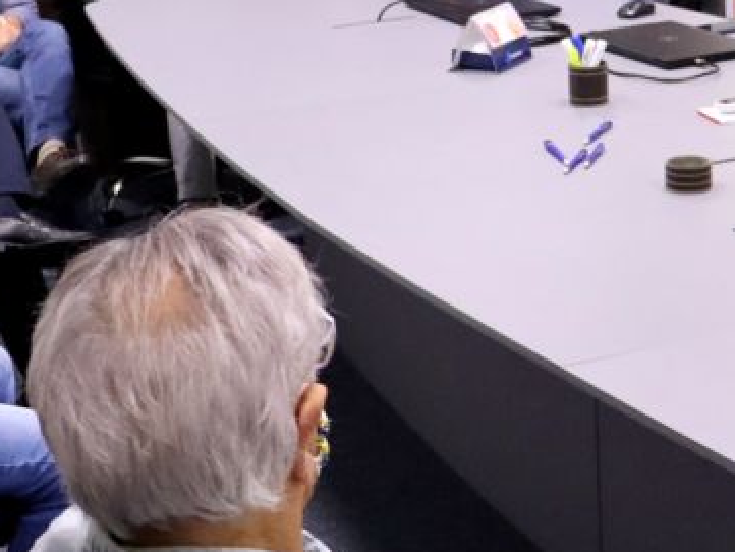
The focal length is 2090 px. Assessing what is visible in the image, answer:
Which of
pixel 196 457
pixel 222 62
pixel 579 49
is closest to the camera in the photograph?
pixel 196 457

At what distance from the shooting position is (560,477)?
11.5ft

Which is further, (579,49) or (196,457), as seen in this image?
(579,49)

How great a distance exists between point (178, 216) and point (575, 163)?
1.76 metres

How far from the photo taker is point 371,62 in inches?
180

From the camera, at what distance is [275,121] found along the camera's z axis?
4.03 m

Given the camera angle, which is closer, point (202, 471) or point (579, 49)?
point (202, 471)

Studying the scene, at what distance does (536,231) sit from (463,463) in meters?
1.00

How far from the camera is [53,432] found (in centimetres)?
166

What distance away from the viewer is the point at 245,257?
172cm

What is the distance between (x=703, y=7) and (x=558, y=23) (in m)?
0.89

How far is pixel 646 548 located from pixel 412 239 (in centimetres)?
60

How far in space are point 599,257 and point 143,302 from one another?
138 cm

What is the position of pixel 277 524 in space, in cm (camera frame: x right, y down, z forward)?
(-7, 20, 170)

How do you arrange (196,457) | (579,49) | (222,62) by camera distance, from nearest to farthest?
1. (196,457)
2. (579,49)
3. (222,62)

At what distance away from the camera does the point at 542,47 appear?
458cm

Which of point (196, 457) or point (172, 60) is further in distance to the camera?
point (172, 60)

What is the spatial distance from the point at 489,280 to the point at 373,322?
1578mm

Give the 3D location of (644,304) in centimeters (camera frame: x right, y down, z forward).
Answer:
(36, 4, 273)

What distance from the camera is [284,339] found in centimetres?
168

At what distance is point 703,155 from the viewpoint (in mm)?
3395

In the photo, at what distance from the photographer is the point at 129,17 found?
552cm

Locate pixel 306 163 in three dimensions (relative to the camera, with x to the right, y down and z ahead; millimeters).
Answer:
(-106, -196, 3649)
